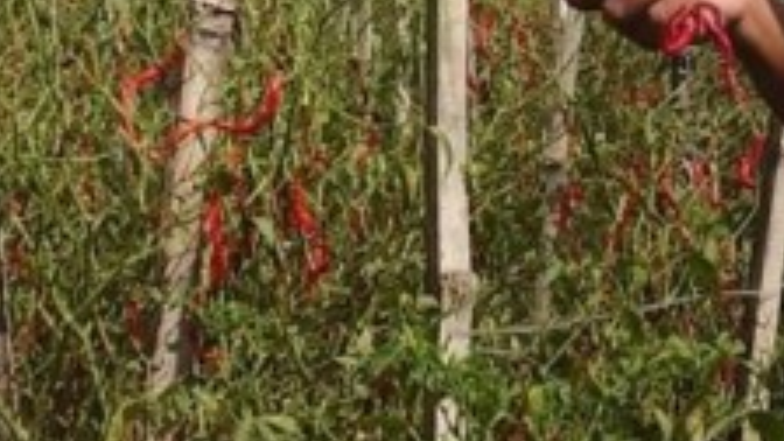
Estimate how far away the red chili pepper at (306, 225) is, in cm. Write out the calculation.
Opposite edges: (294, 177), (319, 281)
Actual size ≈ 12.1 cm
Apparent size = √((319 - 294)² + (281 - 177)²) = 107 px
Focal length ≈ 2220 px
Depth = focal length · actual size / apparent size = 2220 · 12.1 / 107 = 251.0 cm
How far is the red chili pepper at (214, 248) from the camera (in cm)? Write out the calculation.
Opposite edges: (213, 194), (213, 290)
Actual size ≈ 10.6 cm
Apparent size = 290 - 194 = 96 px
Depth = focal length · actual size / apparent size = 2220 · 10.6 / 96 = 245.1 cm
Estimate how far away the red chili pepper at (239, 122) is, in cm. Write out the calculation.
Opposite edges: (178, 140), (286, 83)
Actual size ≈ 13.4 cm
Apparent size = √((286 - 178)² + (140 - 83)²) = 122 px
Depth = focal length · actual size / apparent size = 2220 · 13.4 / 122 = 243.8 cm
